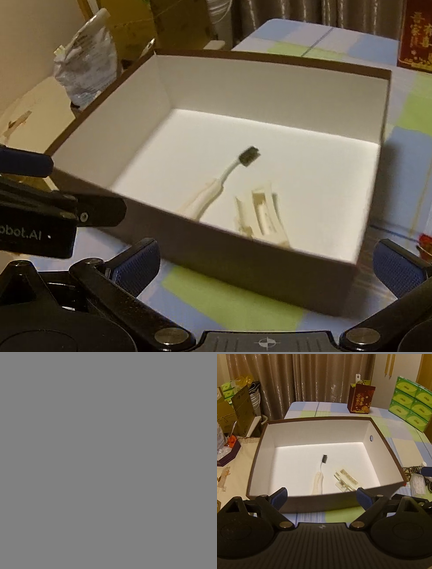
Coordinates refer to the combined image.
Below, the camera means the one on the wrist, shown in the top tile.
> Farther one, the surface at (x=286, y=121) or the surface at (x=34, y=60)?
The surface at (x=34, y=60)
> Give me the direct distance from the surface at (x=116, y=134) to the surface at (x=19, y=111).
About 1.180 m
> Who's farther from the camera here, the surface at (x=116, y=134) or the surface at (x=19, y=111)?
The surface at (x=19, y=111)
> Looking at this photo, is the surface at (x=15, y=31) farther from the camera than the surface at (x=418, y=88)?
Yes
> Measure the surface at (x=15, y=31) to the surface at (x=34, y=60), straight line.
About 0.184 m
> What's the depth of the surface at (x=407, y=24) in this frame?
About 0.423 m
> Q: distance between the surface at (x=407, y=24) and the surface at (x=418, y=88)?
About 0.108 m
